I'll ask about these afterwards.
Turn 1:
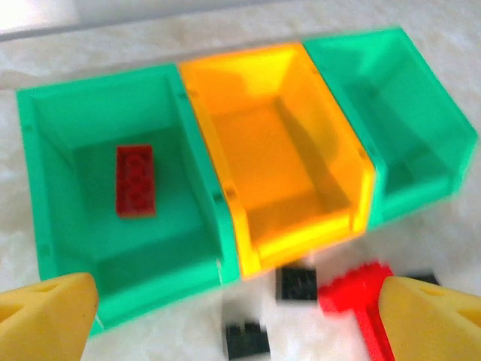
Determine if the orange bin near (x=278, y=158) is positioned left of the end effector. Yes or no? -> No
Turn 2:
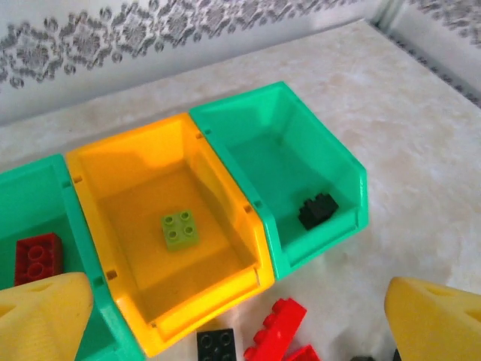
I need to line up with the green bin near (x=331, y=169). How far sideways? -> Right by 0.099m
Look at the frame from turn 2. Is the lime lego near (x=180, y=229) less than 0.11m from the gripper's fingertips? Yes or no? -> No
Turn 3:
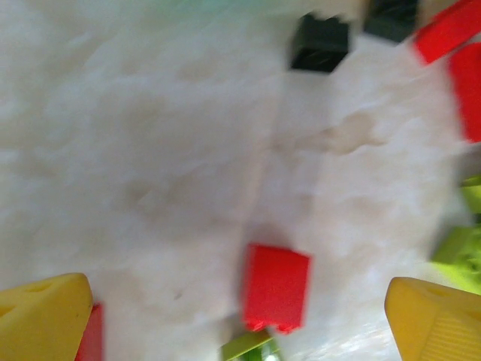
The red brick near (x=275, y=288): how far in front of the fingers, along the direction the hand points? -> Approximately 0.045m
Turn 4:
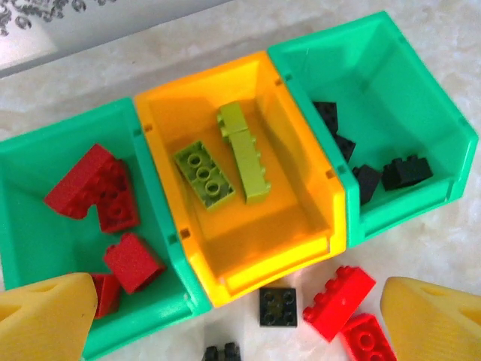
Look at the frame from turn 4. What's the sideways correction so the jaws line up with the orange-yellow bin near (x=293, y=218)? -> Right by 0.054m
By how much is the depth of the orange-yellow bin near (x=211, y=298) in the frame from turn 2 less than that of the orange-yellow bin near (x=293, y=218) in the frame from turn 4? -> 0.046m
